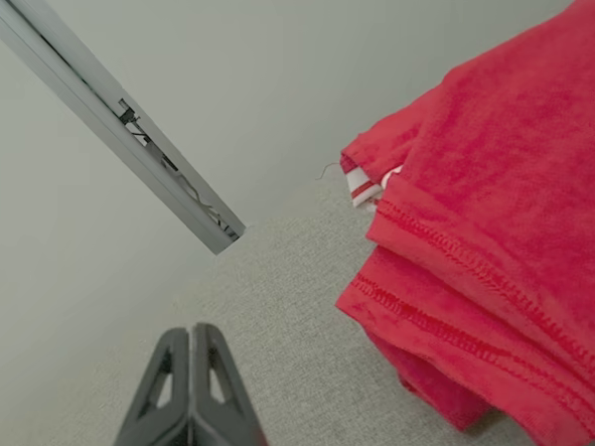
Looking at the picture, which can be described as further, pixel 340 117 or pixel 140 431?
pixel 340 117

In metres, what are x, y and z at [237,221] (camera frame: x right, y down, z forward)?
(-0.093, -0.002, 0.769)

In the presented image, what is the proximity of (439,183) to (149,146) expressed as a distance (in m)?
0.556

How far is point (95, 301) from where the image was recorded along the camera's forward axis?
75.0cm

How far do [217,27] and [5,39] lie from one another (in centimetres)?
27.4

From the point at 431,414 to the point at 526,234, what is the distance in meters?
0.077

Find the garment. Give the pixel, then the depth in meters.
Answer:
(590, 198), 0.200 meters

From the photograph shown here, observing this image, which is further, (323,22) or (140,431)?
(323,22)

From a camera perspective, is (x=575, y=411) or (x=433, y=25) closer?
(x=575, y=411)

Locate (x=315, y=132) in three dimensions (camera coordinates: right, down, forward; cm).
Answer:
(2.1, -12.5, 74.5)

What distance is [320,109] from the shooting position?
73.5 cm

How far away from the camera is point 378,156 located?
268mm

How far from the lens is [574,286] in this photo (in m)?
0.188

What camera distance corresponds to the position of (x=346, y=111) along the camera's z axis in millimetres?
743

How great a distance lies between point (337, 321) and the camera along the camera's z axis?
276 mm

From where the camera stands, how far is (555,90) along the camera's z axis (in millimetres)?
228

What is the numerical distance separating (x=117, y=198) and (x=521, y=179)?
0.606 meters

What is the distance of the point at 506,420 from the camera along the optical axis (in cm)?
18.9
